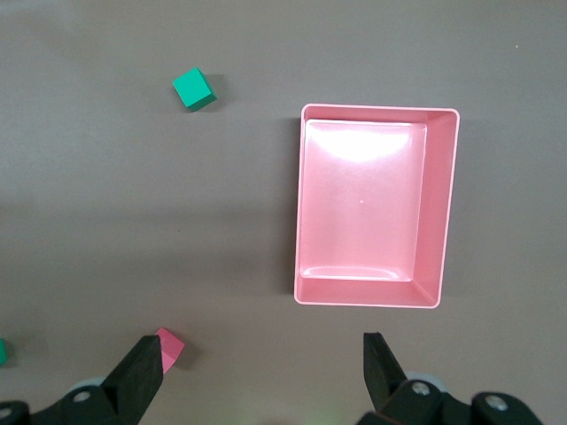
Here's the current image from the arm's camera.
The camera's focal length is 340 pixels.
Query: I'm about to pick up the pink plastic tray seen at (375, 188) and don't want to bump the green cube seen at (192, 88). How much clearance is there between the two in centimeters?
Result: 15.2
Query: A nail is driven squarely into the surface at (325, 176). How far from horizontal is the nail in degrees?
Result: 89
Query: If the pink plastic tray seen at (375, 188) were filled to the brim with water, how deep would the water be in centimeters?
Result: 9.3
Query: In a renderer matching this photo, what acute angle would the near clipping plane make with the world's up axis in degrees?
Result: 81
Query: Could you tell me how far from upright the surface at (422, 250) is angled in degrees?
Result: 5
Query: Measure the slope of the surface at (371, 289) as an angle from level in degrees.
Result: 84
